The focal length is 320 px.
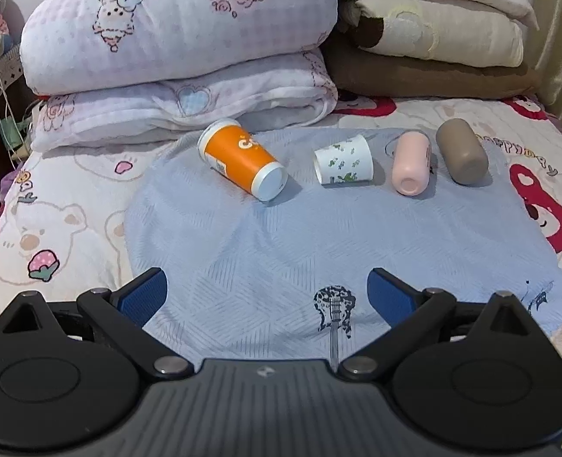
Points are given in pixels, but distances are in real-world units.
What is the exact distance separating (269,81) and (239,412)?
57.8cm

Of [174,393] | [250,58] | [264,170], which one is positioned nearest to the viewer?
[174,393]

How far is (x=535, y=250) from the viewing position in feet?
1.301

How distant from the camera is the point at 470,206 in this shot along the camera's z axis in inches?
18.28

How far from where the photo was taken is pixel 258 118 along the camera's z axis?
596 millimetres

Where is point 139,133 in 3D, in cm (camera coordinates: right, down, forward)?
(-28.0, -18.3, 57.4)

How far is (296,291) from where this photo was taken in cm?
38.9

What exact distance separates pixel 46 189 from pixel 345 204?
22.26 inches

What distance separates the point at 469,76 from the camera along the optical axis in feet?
2.143

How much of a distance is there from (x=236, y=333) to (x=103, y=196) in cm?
35.3

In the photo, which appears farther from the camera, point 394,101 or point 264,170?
point 394,101

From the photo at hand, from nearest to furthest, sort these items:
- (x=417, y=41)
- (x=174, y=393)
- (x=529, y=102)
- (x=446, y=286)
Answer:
1. (x=174, y=393)
2. (x=446, y=286)
3. (x=417, y=41)
4. (x=529, y=102)

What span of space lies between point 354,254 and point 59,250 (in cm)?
45.7

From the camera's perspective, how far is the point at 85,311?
7.8 centimetres

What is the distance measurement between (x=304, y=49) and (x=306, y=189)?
0.934ft

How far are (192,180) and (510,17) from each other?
2.896ft

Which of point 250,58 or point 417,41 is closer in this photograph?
point 250,58

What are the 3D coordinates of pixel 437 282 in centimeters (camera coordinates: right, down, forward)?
(20.5, 7.4, 38.5)

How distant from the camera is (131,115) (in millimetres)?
536

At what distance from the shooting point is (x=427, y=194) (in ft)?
1.589

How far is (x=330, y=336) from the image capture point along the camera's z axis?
35.8 cm

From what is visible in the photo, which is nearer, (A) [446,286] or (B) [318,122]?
(A) [446,286]

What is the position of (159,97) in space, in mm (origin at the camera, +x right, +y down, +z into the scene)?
(-232, -248, 549)
